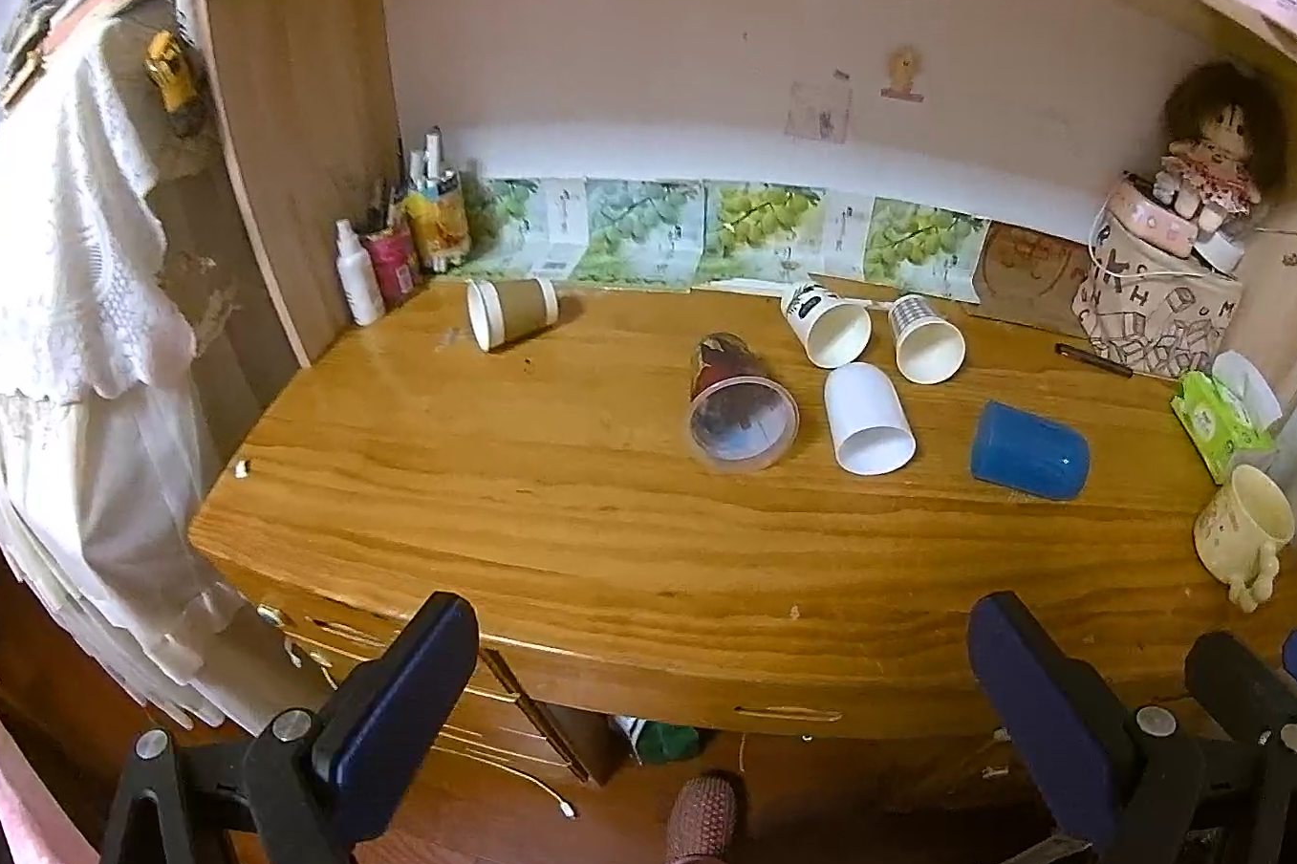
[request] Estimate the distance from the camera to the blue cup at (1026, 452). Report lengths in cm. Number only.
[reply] 44.8
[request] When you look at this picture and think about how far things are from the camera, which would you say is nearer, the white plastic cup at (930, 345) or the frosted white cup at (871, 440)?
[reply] frosted white cup
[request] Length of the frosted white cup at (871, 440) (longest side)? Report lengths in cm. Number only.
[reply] 9.8
